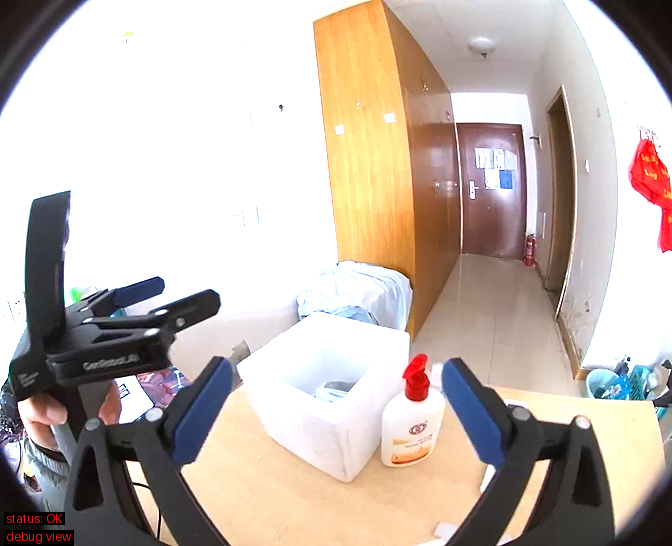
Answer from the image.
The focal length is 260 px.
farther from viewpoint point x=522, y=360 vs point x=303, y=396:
point x=522, y=360
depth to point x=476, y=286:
2.525 m
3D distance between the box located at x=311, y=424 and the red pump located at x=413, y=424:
0.116 m
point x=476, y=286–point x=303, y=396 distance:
2.751 m
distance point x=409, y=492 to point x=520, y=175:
3.977 m
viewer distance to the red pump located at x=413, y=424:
0.255 m
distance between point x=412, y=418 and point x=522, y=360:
1.670 m
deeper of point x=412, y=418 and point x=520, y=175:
point x=520, y=175
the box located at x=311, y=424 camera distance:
0.250 m
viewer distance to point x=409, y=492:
0.257 m
